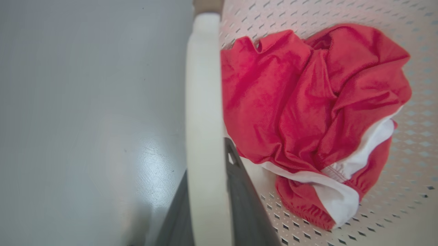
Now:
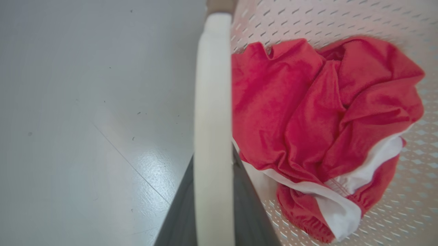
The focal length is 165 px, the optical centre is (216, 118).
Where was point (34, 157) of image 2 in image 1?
[92, 93]
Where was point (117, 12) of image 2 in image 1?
[138, 19]
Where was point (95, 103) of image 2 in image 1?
[126, 65]
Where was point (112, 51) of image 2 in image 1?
[136, 39]
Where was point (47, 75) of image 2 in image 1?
[102, 50]
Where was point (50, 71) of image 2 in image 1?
[104, 48]
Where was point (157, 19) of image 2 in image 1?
[159, 23]
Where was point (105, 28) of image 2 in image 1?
[132, 27]
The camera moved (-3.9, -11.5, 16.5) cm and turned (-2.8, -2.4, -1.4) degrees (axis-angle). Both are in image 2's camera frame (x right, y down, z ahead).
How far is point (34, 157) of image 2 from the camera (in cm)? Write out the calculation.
Match in image 1: (92, 93)
Lens distortion: too large to triangulate
Depth by eye ≈ 16.7 cm
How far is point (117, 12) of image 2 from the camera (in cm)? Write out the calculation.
Match in image 1: (138, 19)
Lens distortion: small
Corrected for the turn = (138, 19) rotated by (2.8, 2.4, 1.4) degrees = (147, 8)
Parallax in x = 147 − 117 = 30 px
Pixels from centre = 147 − 216 = -69 px
Depth = (focal length × move right − pixels from centre × move ahead) ÷ parallax = (165 × (-3.9) − (-69) × 16.5) ÷ 30 = (-643.5 − (-1138.5)) ÷ 30 = 495 ÷ 30 = 16.5 cm
